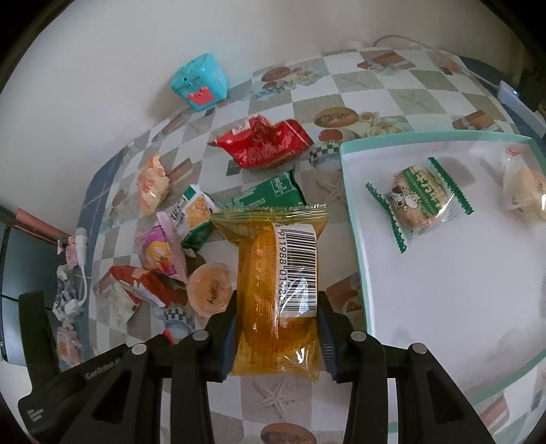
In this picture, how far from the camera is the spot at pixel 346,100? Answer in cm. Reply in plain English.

Looking through the camera, the spot at pixel 346,100 is about 21.4 centimetres away.

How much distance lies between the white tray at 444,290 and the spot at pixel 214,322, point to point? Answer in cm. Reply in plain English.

The distance separating the white tray at 444,290 and the spot at pixel 214,322 is roughly 16.5 centimetres.

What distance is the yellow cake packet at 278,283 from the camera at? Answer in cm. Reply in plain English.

From the viewpoint of this photo, the yellow cake packet at 278,283 is 10.1 centimetres away.

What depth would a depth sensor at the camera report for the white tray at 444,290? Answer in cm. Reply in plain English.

The white tray at 444,290 sits 12.4 centimetres from the camera.

